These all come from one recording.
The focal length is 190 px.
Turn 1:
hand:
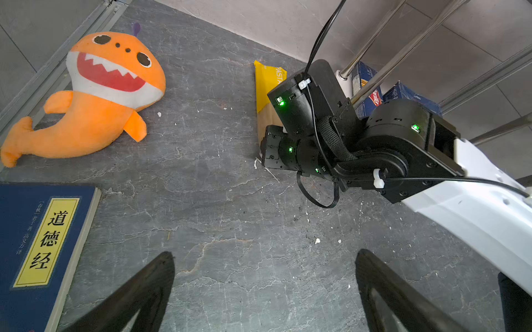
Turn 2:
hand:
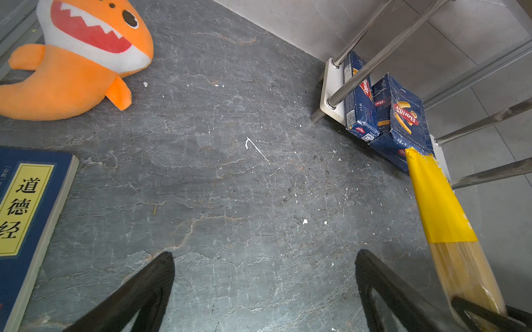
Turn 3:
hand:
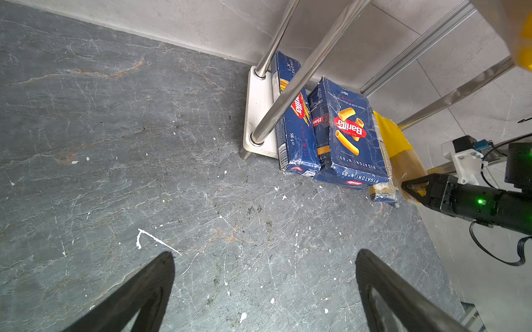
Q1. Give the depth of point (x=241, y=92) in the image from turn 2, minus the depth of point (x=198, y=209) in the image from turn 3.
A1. 112 mm

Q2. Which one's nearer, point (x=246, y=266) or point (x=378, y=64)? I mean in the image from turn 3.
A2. Point (x=246, y=266)

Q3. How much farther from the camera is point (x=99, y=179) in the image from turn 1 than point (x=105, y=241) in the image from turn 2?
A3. 48 mm

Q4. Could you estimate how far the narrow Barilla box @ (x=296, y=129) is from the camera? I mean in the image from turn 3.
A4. 334 mm

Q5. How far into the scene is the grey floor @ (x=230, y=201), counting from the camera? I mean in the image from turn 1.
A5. 332 mm

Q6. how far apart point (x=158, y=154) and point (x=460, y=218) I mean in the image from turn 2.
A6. 487 mm

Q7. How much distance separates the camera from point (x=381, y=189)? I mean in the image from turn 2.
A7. 514 mm

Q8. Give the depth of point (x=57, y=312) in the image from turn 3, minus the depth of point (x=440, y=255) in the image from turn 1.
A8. -249 mm

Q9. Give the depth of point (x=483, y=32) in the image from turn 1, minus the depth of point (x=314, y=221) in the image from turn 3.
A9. 147 mm

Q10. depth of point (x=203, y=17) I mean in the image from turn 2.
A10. 461 mm

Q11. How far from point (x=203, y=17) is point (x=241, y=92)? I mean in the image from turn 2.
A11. 216 mm

